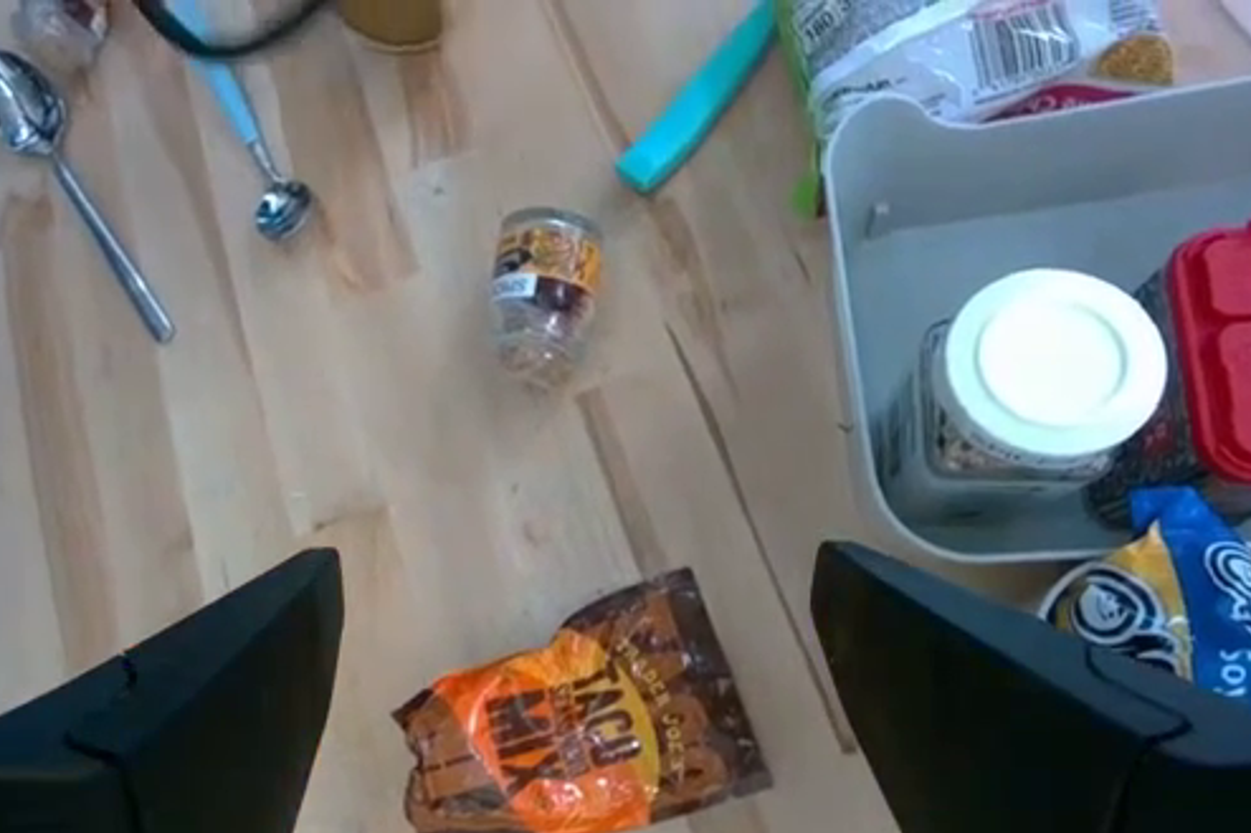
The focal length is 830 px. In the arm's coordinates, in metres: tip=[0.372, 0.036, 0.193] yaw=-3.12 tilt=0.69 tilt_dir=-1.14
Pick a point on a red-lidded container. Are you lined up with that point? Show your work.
Red-lidded container: at (1237, 439)
Where the gripper would land if lowered vertically: (725, 644)
Error right in the picture ≈ 0.127 m
Error up in the picture ≈ 0.042 m
Picture right, in the arm's axes = (cos(yaw), sin(yaw)) = (cos(-3.12), sin(-3.12)) = (-1.000, -0.022)
Picture up, in the arm's axes = (-sin(yaw), cos(yaw)) = (0.022, -1.000)
Move = error right * picture right + error up * picture up = 0.127 * (-1.000, -0.022) + 0.042 * (0.022, -1.000) = (-0.126, -0.045) m
New position = tip + move = (0.372, 0.036) + (-0.126, -0.045) = (0.246, -0.009) m
Distance to move = sqrt((-0.126)^2 + (-0.045)^2) = 0.134 m
Lined up (within 0.02 m)? 0.134 >= 0.02, so no
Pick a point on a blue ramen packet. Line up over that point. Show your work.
Blue ramen packet: at (1168, 603)
Where the gripper would land if lowered vertically: (725, 644)
Error right in the picture ≈ 0.103 m
Error up in the picture ≈ 0.004 m
Picture right, in the arm's axes = (cos(yaw), sin(yaw)) = (cos(-3.12), sin(-3.12)) = (-1.000, -0.022)
Picture up, in the arm's axes = (-sin(yaw), cos(yaw)) = (0.022, -1.000)
Move = error right * picture right + error up * picture up = 0.103 * (-1.000, -0.022) + 0.004 * (0.022, -1.000) = (-0.103, -0.006) m
New position = tip + move = (0.372, 0.036) + (-0.103, -0.006) = (0.269, 0.030) m
Distance to move = sqrt((-0.103)^2 + (-0.006)^2) = 0.103 m
Lined up to begin with (within 0.02 m)? 0.103 >= 0.02, so no
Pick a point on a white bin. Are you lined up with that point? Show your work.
White bin: at (1085, 188)
Where the gripper would land if lowered vertically: (725, 644)
Error right in the picture ≈ 0.131 m
Error up in the picture ≈ 0.150 m
Picture right, in the arm's axes = (cos(yaw), sin(yaw)) = (cos(-3.12), sin(-3.12)) = (-1.000, -0.022)
Picture up, in the arm's axes = (-sin(yaw), cos(yaw)) = (0.022, -1.000)
Move = error right * picture right + error up * picture up = 0.131 * (-1.000, -0.022) + 0.150 * (0.022, -1.000) = (-0.128, -0.153) m
New position = tip + move = (0.372, 0.036) + (-0.128, -0.153) = (0.244, -0.117) m
Distance to move = sqrt((-0.128)^2 + (-0.153)^2) = 0.199 m
Lined up (within 0.02 m)? 0.199 >= 0.02, so no
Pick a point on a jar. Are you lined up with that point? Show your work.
Jar: at (550, 249)
Where the gripper would land if lowered vertically: (725, 644)
Error right in the picture ≈ -0.050 m
Error up in the picture ≈ 0.139 m
Picture right, in the arm's axes = (cos(yaw), sin(yaw)) = (cos(-3.12), sin(-3.12)) = (-1.000, -0.022)
Picture up, in the arm's axes = (-sin(yaw), cos(yaw)) = (0.022, -1.000)
Move = error right * picture right + error up * picture up = -0.050 * (-1.000, -0.022) + 0.139 * (0.022, -1.000) = (0.053, -0.138) m
New position = tip + move = (0.372, 0.036) + (0.053, -0.138) = (0.425, -0.102) m
Distance to move = sqrt(0.053^2 + (-0.138)^2) = 0.148 m
Lined up (within 0.02 m)? 0.148 >= 0.02, so no
